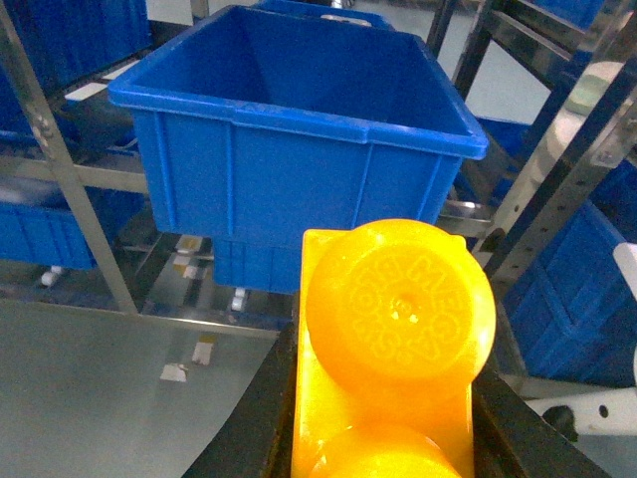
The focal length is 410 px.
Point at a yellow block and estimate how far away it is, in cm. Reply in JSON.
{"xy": [396, 326], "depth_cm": 6.5}
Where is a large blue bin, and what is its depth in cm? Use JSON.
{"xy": [286, 123], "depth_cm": 35.3}
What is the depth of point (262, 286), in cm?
95.1
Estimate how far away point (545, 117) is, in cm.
51.8
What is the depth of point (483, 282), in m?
0.067
